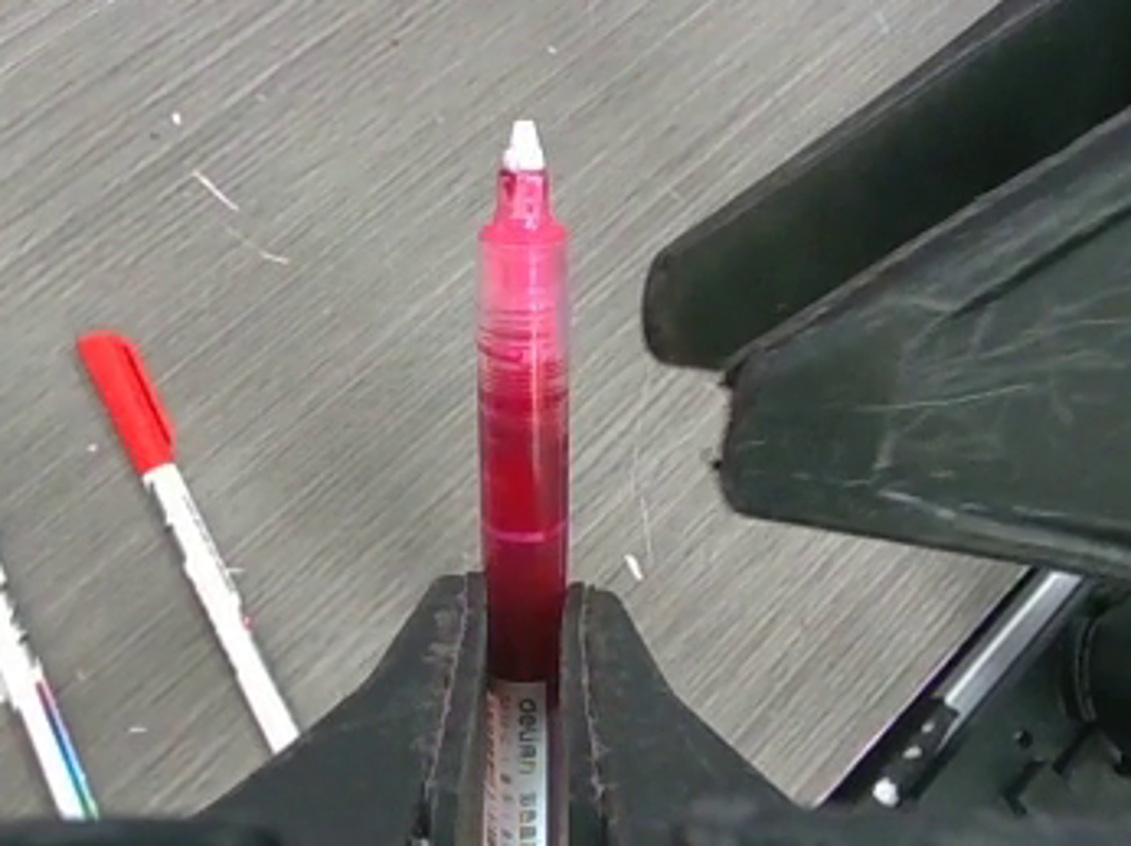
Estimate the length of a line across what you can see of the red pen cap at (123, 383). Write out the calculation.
Actual size ~ 4.0 cm
Edges: (100, 335), (162, 465)
Size in the image = sqrt((162 - 100)**2 + (465 - 335)**2) = 144 px
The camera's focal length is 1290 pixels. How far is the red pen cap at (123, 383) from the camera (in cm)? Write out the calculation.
Depth = focal length * actual size / size in the image = 1290 * 4.0 / 144 = 35.8 cm
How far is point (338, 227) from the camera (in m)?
0.393
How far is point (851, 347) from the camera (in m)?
0.098
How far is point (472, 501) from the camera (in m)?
0.390
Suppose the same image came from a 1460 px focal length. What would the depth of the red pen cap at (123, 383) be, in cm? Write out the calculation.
Depth = focal length * actual size / size in the image = 1460 * 4.0 / 144 = 40.6 cm
